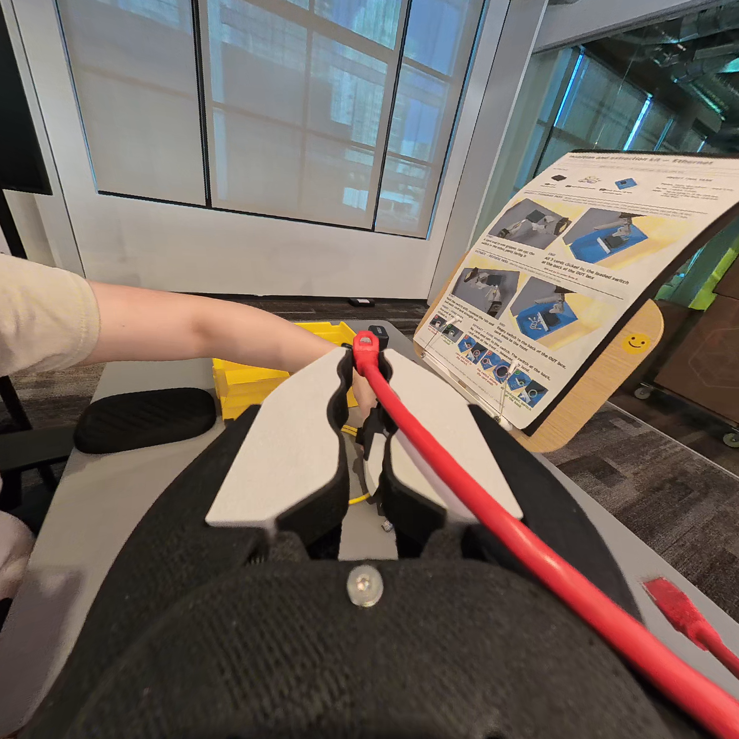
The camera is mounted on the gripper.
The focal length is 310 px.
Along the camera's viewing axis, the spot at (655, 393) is 2.80 m out.
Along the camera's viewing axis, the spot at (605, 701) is 0.04 m out.
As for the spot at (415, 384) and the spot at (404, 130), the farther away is the spot at (404, 130).
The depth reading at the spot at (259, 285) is 2.99 m.
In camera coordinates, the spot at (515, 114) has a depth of 3.00 m.
